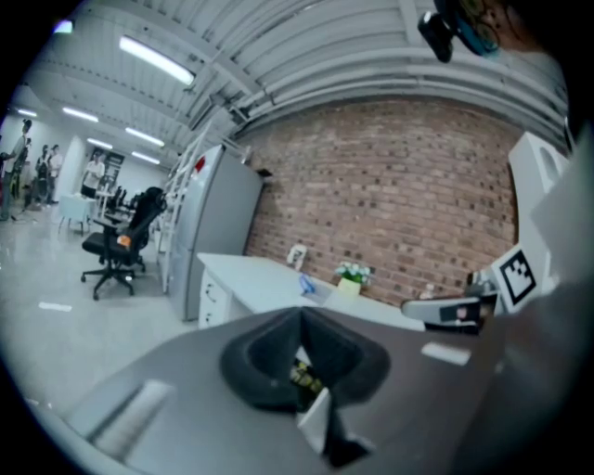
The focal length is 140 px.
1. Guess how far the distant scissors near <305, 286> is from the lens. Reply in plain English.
From the viewpoint of this photo, the distant scissors near <305, 286> are 19.0 inches away.
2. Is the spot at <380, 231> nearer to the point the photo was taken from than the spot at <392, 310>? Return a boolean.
false
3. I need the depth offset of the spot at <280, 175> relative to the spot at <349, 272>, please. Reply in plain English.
Along the viewing axis, the spot at <280, 175> lies beyond the spot at <349, 272> by 22.1 inches.
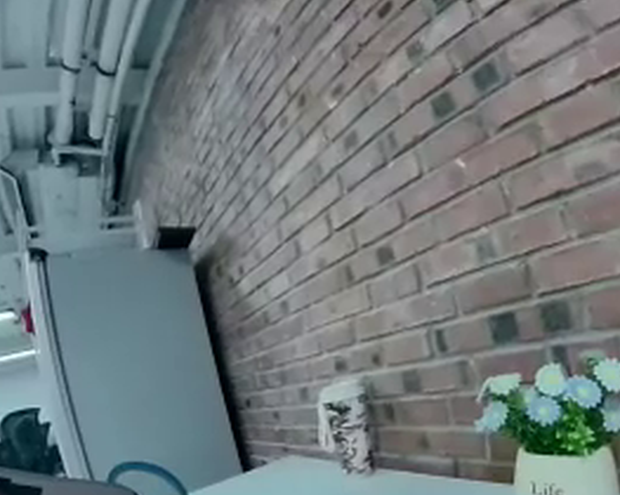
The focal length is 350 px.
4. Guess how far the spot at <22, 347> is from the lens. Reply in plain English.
From the viewpoint of this photo, the spot at <22, 347> is 121.1 inches away.
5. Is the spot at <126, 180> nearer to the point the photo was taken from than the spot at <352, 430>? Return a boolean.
false
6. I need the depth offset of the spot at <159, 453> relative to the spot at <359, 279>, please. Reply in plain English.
Along the viewing axis, the spot at <159, 453> lies beyond the spot at <359, 279> by 7.6 inches.
